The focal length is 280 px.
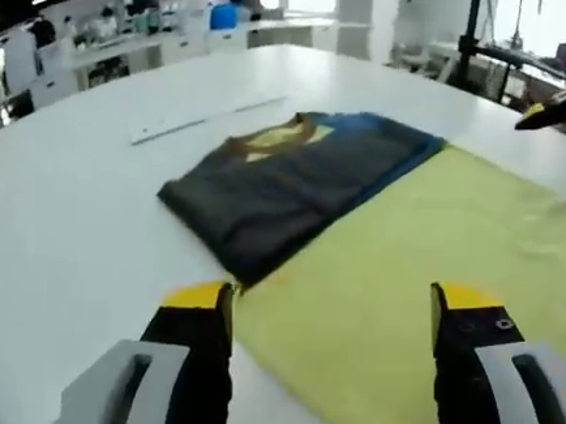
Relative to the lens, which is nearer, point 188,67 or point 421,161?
point 421,161

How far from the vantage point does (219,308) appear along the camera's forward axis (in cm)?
9.5

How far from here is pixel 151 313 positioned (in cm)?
17.7

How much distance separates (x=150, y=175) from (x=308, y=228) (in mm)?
207

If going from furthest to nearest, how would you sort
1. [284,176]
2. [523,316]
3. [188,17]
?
[188,17], [284,176], [523,316]

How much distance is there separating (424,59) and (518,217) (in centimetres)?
299.6

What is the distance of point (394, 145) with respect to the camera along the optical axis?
13.18 inches

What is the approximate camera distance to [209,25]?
2.033m

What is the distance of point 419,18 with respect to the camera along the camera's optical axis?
3.425 m

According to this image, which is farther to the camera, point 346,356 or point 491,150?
point 491,150

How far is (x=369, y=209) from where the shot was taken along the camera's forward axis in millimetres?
252

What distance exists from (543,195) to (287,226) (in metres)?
0.326

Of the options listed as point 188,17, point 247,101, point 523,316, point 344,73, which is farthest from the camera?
point 188,17

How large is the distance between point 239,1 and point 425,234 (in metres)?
4.163

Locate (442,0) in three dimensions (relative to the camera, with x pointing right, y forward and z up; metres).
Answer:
(2.485, 2.938, 3.375)

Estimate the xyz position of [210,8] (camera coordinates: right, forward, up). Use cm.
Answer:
(-74.4, 194.9, 176.6)

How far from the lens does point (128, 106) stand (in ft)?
1.703

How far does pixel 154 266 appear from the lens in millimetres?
210

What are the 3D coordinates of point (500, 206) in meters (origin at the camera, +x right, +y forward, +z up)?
(0.234, 0.235, -0.003)

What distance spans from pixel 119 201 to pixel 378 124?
0.367 m

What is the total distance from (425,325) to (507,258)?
11.1 cm

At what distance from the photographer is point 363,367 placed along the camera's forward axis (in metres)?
0.145
